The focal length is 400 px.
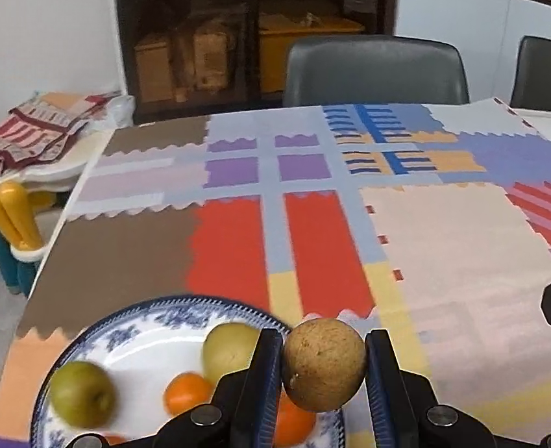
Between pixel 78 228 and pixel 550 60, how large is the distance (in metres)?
1.06

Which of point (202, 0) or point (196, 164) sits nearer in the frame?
point (196, 164)

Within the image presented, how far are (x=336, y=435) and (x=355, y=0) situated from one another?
4.593ft

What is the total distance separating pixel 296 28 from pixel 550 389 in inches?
47.96

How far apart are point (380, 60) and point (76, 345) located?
26.13 inches

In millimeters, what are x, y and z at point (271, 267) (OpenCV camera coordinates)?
(-4, 39, 355)

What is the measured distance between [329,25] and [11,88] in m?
1.33

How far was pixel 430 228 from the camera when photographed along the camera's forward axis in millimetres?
388

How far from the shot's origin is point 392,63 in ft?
2.23

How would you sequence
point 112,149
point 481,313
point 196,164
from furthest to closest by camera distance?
point 112,149, point 196,164, point 481,313

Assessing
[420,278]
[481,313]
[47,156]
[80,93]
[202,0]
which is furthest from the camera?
[80,93]

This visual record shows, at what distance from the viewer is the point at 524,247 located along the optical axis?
14.16 inches

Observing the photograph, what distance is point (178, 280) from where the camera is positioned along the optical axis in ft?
1.14

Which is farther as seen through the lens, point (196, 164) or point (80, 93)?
point (80, 93)

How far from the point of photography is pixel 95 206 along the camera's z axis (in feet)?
1.47

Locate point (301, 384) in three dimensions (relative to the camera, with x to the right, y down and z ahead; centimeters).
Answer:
(0.6, 4.3, 10.2)

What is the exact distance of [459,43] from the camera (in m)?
1.06

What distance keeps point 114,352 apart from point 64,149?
105.3 centimetres

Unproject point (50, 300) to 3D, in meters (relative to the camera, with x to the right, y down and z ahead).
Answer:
(-0.215, 0.068, 0.330)

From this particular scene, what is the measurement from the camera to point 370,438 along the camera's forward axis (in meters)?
0.23

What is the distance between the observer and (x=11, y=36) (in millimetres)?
1237

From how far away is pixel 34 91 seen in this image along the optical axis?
4.603ft
